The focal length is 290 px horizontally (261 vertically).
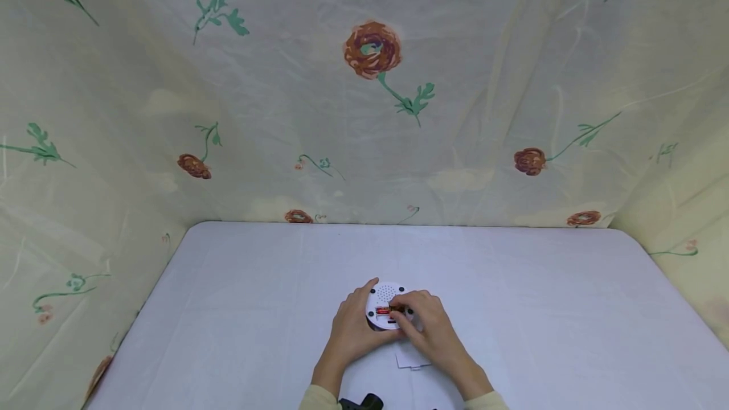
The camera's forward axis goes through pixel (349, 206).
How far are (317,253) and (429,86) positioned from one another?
16.28 inches

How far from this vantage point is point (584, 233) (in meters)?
0.644

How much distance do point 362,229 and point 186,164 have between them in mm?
390

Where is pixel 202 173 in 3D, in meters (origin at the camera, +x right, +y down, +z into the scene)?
(-0.289, -0.072, 0.572)

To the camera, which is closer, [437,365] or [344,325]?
[437,365]

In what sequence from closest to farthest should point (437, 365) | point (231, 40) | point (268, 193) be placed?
point (231, 40) → point (437, 365) → point (268, 193)

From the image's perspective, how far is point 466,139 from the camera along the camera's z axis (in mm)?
486

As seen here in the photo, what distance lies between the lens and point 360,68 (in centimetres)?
38.4

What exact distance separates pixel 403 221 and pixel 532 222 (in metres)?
0.287

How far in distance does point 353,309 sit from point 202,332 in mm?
269

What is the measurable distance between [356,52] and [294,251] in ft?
1.443

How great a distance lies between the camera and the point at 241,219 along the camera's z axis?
68.7cm

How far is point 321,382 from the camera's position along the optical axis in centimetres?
40.9

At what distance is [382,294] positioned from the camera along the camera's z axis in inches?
20.04

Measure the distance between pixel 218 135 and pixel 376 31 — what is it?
1.042 ft

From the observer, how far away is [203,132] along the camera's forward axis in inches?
19.76

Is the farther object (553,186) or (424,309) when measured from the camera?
(553,186)

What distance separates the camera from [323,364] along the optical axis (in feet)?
1.413

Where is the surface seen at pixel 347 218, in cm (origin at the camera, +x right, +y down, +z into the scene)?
(-0.5, 3.2, 67.3)

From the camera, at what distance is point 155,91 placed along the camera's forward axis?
437mm

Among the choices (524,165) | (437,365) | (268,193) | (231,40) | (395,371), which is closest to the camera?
(231,40)

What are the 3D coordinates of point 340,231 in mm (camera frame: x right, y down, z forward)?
(-23, 64, 673)

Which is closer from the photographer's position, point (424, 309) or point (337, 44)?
point (337, 44)
